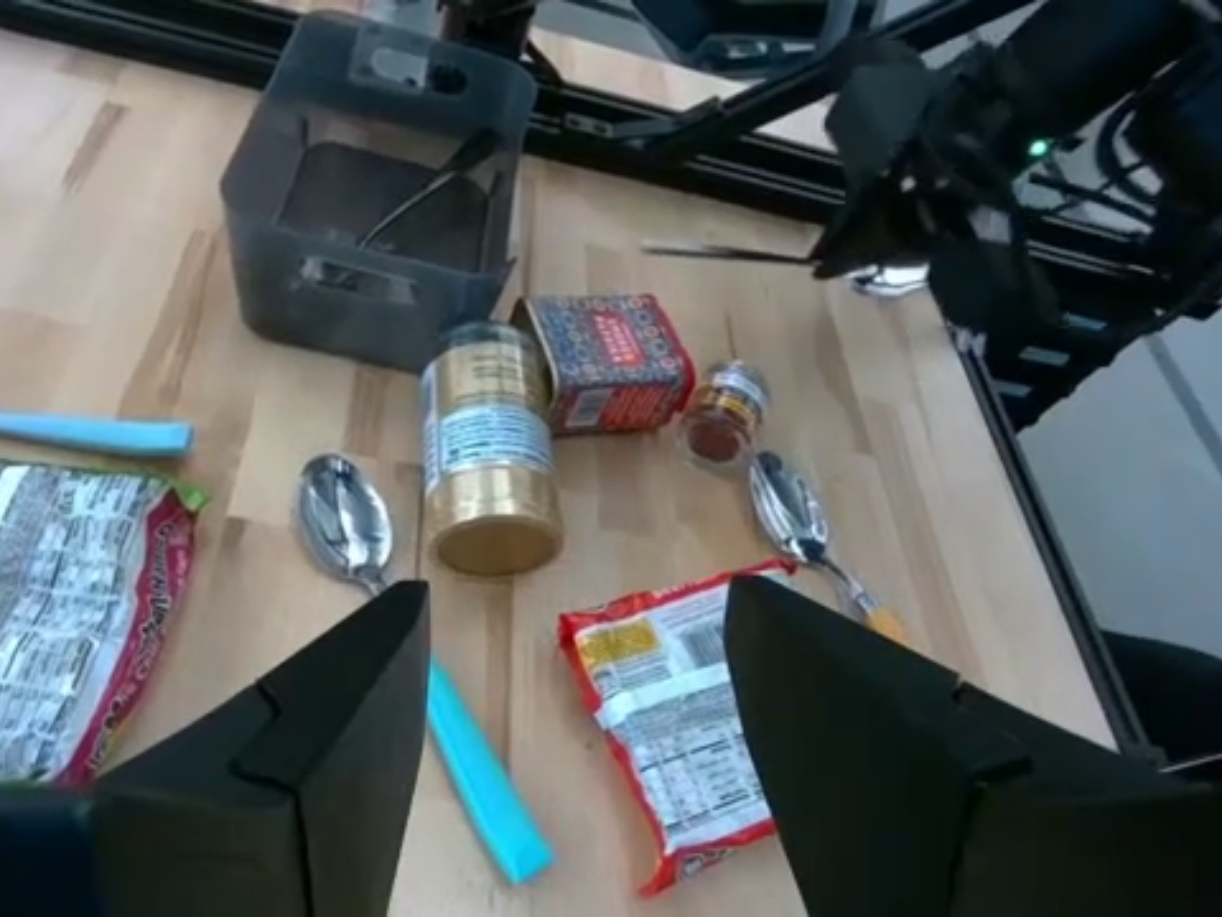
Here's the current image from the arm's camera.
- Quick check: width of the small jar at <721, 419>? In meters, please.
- 0.037m
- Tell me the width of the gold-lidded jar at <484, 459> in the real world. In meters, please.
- 0.055m
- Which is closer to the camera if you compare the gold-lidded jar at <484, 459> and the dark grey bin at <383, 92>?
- the gold-lidded jar
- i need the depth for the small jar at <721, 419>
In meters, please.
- 0.435m
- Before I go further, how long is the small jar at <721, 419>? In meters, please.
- 0.061m
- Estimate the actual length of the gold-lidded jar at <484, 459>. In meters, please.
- 0.118m
